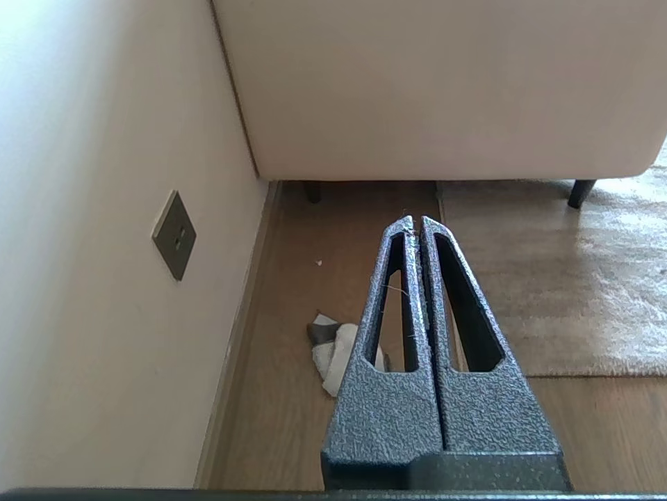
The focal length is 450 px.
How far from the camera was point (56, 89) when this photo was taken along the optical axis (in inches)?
15.28

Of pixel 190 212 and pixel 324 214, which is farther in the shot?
pixel 324 214

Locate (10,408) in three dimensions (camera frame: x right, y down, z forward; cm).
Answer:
(-22.5, 11.1, 33.7)

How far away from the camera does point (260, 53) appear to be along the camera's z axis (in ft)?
2.567

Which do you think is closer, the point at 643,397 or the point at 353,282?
the point at 643,397

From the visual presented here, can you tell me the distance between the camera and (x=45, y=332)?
372mm

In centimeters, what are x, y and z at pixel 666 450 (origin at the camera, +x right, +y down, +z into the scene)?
(55.0, 33.1, 68.8)

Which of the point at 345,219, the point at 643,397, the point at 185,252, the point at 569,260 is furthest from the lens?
the point at 345,219

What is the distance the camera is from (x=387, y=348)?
84.5 cm

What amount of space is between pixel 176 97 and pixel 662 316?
948mm

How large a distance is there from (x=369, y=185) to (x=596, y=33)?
60.8cm

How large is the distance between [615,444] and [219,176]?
2.599ft

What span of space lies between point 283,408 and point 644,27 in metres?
0.880

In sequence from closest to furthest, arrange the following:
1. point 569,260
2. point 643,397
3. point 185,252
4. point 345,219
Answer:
point 185,252 < point 643,397 < point 569,260 < point 345,219

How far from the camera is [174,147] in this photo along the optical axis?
23.63 inches

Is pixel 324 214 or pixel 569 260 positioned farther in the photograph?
pixel 324 214

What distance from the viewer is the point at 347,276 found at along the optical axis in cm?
98.9

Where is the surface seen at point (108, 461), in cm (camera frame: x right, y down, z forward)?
(-21.6, 20.4, 45.4)

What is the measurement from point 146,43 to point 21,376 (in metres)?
0.369

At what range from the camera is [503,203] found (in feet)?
3.557

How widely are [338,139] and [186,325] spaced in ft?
1.522

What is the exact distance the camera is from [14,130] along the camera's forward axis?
1.135ft

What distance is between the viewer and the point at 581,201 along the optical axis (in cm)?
104.6
